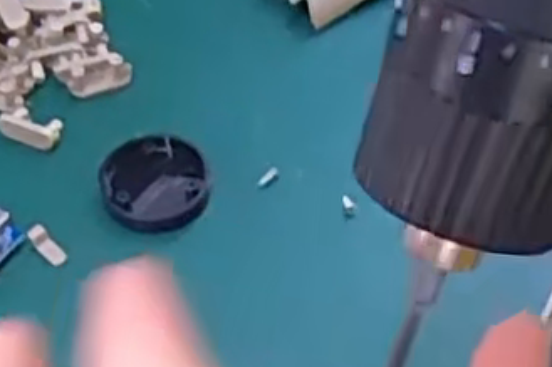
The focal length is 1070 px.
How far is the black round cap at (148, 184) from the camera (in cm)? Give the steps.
Endpoints: (98, 182), (210, 182)
Real size ≈ 3.2 cm
Apparent size = 210 - 98 = 112 px
Distance from the camera = focal length × real size / apparent size = 1070 × 3.2 / 112 = 30.6 cm
